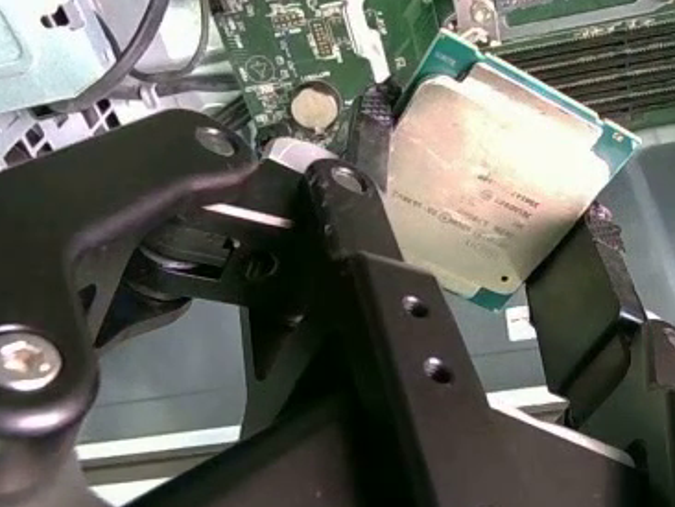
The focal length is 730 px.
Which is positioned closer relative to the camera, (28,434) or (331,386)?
(28,434)

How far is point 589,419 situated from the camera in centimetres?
11.2

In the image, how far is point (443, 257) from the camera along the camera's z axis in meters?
0.152

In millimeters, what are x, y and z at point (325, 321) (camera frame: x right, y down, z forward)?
(-1, 9, 94)

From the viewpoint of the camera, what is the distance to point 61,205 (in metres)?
0.086

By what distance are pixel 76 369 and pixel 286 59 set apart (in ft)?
0.850

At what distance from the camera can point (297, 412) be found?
0.079 m

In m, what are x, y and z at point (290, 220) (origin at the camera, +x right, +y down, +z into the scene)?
(-0.007, -0.005, 0.112)

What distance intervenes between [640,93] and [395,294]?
0.826 feet

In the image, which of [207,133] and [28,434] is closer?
[28,434]

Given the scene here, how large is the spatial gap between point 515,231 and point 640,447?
60mm

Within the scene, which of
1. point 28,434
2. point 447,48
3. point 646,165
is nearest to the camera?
point 28,434

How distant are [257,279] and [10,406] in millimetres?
53

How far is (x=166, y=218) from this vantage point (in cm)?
10.0

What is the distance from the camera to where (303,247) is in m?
0.109

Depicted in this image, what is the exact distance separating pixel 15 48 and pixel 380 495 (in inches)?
8.28

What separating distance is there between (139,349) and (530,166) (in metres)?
0.194

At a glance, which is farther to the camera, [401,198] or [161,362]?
[161,362]

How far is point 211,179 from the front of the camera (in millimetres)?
102

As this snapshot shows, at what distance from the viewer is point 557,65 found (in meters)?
0.294

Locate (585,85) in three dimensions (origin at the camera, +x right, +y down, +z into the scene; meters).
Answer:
(0.105, -0.071, 0.298)

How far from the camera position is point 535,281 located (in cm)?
15.0

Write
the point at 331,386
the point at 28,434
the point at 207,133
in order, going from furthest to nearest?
the point at 207,133 > the point at 331,386 > the point at 28,434
